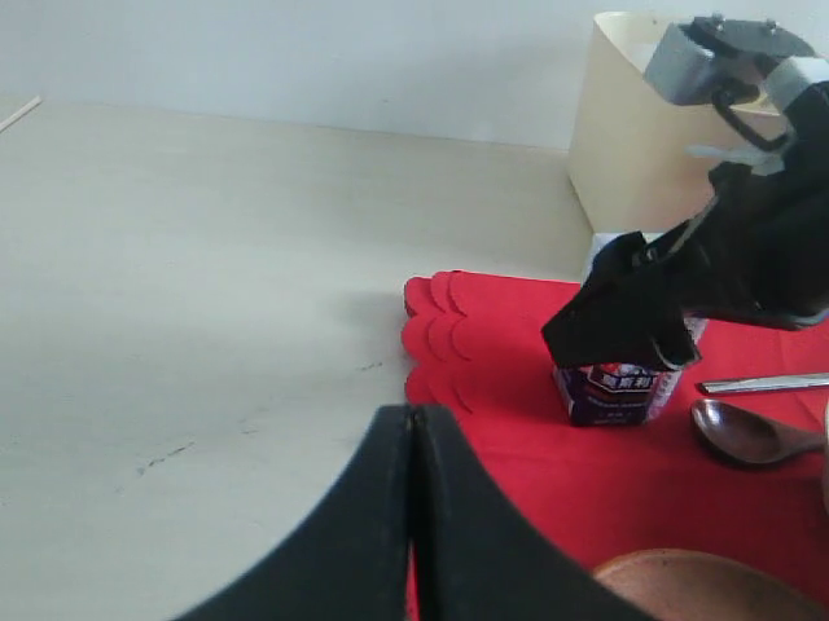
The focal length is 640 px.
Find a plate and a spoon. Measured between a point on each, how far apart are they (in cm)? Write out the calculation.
Plate: at (678, 585), depth ≈ 27.7 cm
Spoon: at (749, 439), depth ≈ 34.6 cm
Difference in the image plane ≈ 8.1 cm
Depth difference = 34.6 − 27.7 = 6.9 cm
Distance = √(difference in the image plane² + depth difference²) = √(8.1² + 6.9²) = 10.6 cm
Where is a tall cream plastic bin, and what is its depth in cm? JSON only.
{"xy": [635, 177], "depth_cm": 46.2}
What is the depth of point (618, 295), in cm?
29.2
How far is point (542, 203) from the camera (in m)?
0.577
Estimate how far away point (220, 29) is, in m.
0.620
